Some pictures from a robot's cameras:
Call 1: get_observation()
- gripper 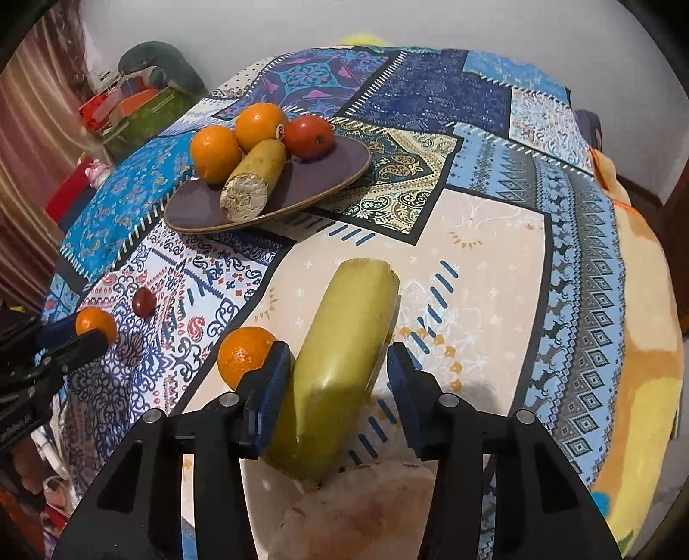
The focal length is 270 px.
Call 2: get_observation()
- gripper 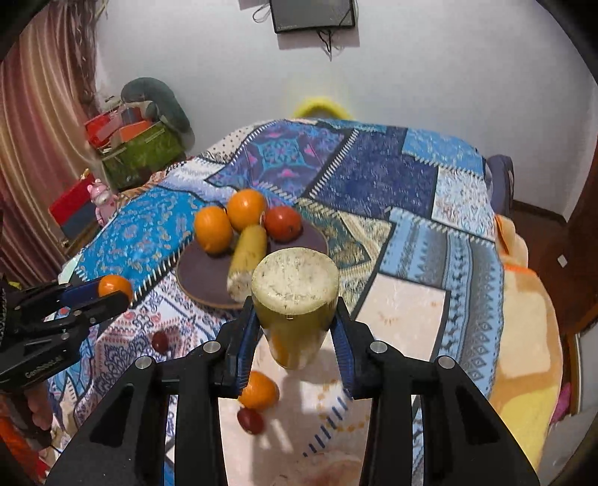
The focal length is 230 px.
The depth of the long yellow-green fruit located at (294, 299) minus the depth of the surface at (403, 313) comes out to -124 millimetres.
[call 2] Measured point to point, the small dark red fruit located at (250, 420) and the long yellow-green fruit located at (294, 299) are 139 millimetres apart.
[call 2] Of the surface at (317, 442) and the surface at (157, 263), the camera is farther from the surface at (157, 263).
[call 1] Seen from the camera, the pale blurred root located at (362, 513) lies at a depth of 84 millimetres.
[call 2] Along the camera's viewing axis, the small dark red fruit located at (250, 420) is 151 millimetres out.
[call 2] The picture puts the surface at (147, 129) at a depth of 1111 millimetres.
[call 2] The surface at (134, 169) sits 1132 millimetres from the camera.
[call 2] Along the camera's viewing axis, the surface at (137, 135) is 1051 millimetres out.
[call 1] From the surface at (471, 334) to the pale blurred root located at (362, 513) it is 106 millimetres.
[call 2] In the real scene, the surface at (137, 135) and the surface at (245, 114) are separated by 690 millimetres, point to point.
